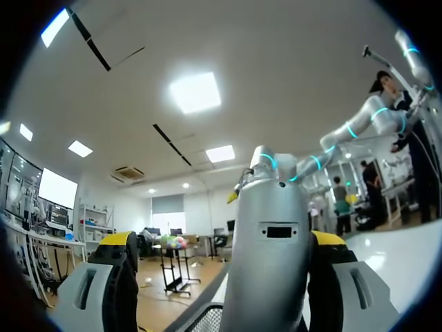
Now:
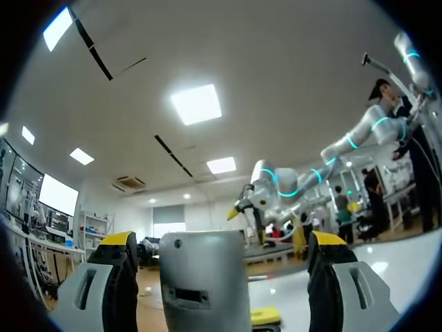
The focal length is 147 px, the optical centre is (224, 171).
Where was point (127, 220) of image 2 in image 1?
[126, 211]
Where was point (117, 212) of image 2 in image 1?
[116, 204]
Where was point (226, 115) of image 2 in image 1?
[225, 104]
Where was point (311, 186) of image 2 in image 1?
[310, 172]
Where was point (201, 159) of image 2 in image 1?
[200, 147]
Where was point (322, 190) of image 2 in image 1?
[321, 180]
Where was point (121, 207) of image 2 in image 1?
[121, 198]
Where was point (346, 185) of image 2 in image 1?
[345, 176]
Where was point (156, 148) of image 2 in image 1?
[155, 137]
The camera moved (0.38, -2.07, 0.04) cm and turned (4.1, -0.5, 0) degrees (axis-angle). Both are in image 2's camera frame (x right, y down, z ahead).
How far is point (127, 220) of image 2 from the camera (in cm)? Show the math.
Match in image 1: (126, 211)
Lens distortion: too large to triangulate
Depth ~ 414.1 cm
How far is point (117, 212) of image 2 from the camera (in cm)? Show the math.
Match in image 1: (116, 204)
Lens distortion: too large to triangulate
Depth ~ 384.2 cm
